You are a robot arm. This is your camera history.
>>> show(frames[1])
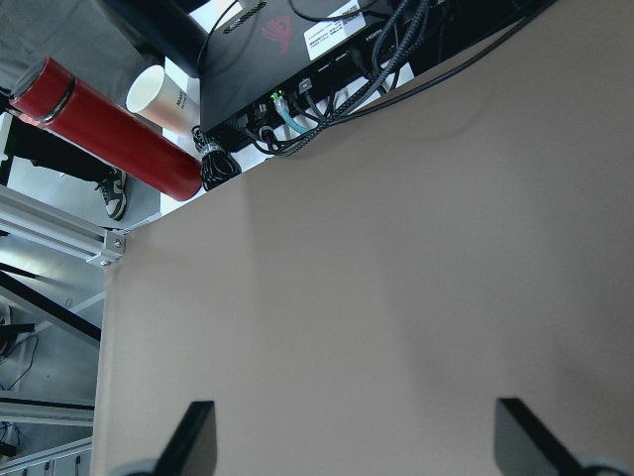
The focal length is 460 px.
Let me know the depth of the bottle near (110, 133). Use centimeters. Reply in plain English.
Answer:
Measured from the camera, the bottle near (110, 133) is 50.3 cm away.
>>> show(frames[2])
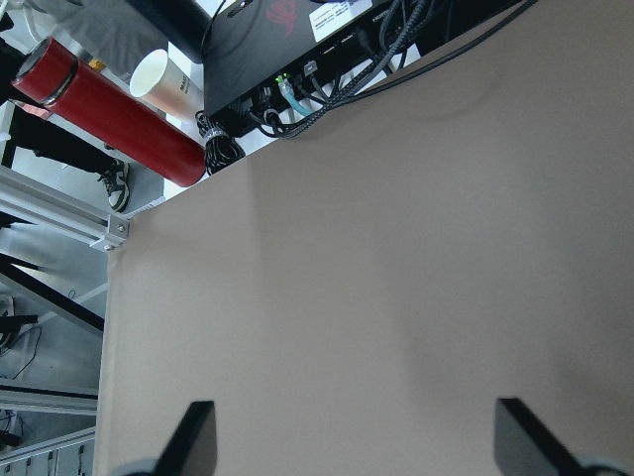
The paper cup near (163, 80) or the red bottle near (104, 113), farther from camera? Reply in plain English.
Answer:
Of the paper cup near (163, 80) and the red bottle near (104, 113), the more distant from the viewpoint is the paper cup.
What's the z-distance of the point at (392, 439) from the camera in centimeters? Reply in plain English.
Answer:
The estimated depth of the point at (392, 439) from the camera is 29.1 cm.
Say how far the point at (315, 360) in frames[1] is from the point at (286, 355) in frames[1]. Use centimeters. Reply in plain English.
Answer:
Between the point at (315, 360) in frames[1] and the point at (286, 355) in frames[1], the distance is 2.7 cm.
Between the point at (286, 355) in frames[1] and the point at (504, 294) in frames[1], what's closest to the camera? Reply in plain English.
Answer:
Measured from the camera, the closer of the point at (286, 355) in frames[1] and the point at (504, 294) in frames[1] is the point at (504, 294) in frames[1].
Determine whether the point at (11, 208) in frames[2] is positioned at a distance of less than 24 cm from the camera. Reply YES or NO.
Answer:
NO
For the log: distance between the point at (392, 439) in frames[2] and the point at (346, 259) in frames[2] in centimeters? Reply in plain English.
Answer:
The real-world distance between the point at (392, 439) in frames[2] and the point at (346, 259) in frames[2] is approximately 13.2 cm.
